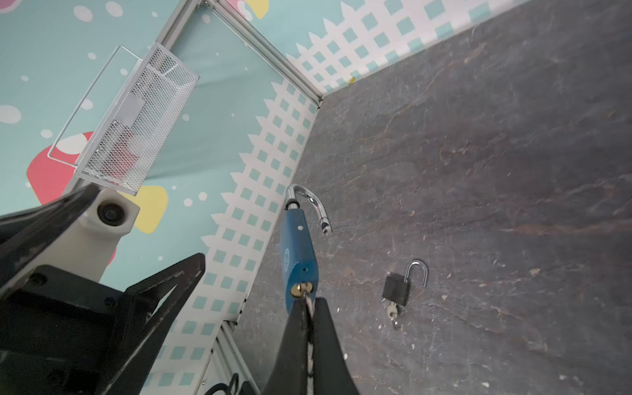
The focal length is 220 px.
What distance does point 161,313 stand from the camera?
0.433ft

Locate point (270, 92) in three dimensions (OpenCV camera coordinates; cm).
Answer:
(-12.8, -28.8, 70.1)

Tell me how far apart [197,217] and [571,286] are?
66.2cm

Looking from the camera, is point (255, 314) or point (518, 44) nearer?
point (518, 44)

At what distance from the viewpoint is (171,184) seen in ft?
1.809

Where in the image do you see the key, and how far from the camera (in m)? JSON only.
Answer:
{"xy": [311, 305], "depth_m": 0.087}

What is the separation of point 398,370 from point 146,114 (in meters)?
0.544

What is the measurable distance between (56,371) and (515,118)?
460 millimetres

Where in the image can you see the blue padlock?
(299,252)

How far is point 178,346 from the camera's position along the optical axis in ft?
1.875

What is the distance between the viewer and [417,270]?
11.82 inches

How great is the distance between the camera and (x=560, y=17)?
0.290 m

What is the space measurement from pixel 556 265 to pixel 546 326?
0.172 feet

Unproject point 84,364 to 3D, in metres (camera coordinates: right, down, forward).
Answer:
(-0.131, 0.096, 0.128)

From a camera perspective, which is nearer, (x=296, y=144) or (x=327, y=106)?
(x=327, y=106)

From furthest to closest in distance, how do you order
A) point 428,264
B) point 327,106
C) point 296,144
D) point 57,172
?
point 296,144 > point 327,106 > point 57,172 > point 428,264

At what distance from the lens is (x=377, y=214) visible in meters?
0.384

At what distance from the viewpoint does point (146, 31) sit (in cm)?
51.6

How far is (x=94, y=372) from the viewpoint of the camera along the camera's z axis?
130mm
